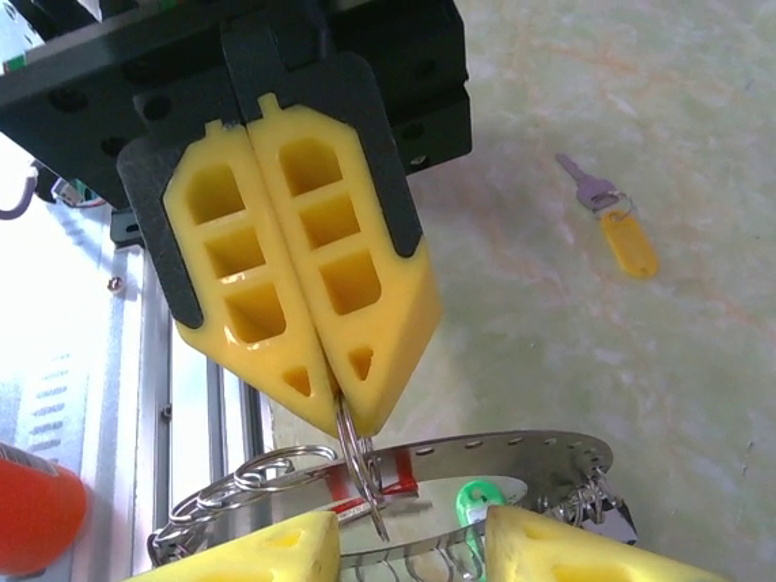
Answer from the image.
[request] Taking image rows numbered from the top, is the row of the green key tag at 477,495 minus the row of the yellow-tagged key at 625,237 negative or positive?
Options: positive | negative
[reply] positive
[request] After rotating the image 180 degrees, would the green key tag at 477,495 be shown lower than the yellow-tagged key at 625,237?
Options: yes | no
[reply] no
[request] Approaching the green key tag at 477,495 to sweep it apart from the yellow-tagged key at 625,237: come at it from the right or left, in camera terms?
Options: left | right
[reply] right
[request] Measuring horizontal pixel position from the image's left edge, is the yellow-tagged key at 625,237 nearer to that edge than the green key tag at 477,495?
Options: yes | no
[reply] no
